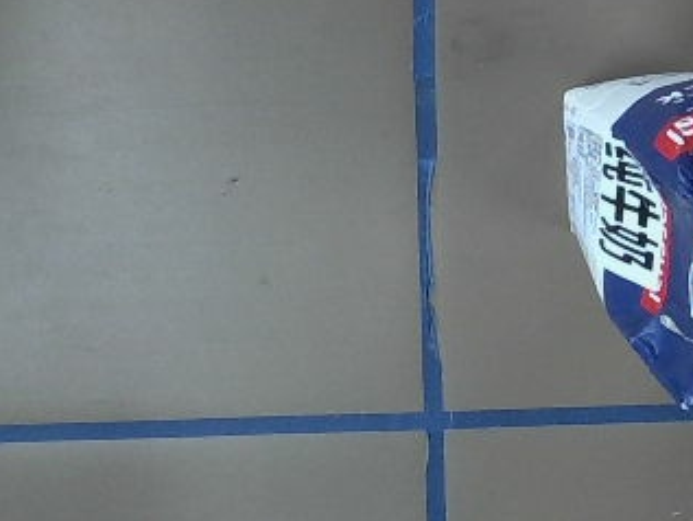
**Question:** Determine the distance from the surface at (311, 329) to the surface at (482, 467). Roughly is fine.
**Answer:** It's about 115 mm.

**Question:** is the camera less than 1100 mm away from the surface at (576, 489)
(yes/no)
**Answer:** Yes.

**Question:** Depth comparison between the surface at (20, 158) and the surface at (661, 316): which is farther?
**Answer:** The surface at (20, 158) is deeper.

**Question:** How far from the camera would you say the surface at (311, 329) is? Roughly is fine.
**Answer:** 517 mm or so.

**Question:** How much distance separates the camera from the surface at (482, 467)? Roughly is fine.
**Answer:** It's roughly 532 mm from the lens.

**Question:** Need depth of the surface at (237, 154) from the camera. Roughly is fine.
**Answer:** Estimated at 492 mm.

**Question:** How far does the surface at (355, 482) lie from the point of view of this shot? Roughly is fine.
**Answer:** I'd estimate 541 mm.

